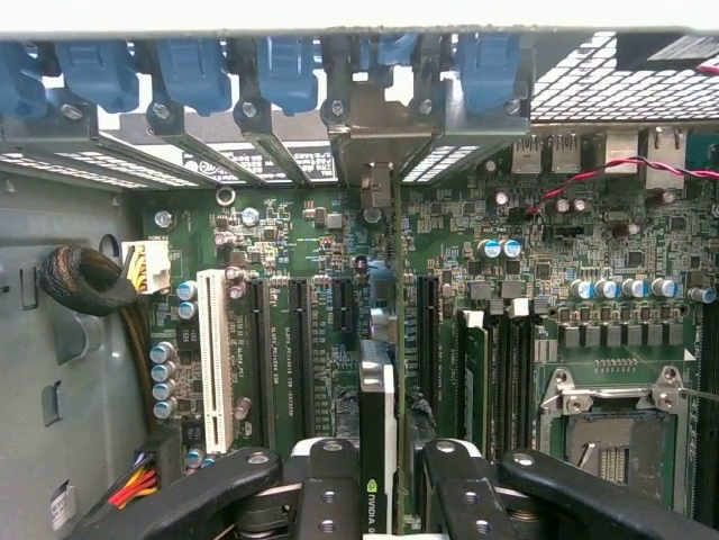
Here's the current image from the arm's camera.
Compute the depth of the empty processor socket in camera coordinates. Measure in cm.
~22.2cm
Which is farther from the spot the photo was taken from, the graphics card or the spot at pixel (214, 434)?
The spot at pixel (214, 434)
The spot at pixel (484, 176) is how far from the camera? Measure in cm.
~20.9cm
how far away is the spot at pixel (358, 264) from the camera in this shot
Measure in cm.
~21.5cm
